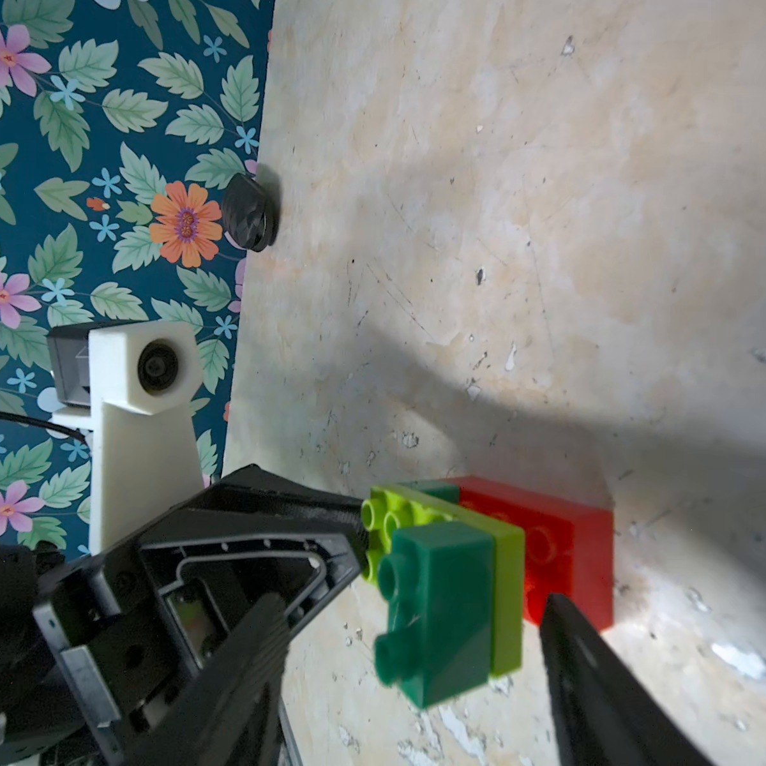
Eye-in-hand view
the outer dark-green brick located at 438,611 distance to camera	9 cm
